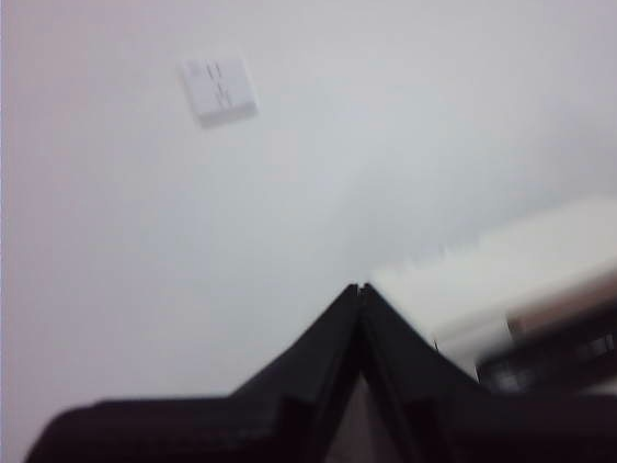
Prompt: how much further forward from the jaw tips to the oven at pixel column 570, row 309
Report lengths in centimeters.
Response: 32.3 centimeters.

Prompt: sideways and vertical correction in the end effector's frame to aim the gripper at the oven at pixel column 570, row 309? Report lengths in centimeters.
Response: 20.9 centimeters right, 20.5 centimeters down.

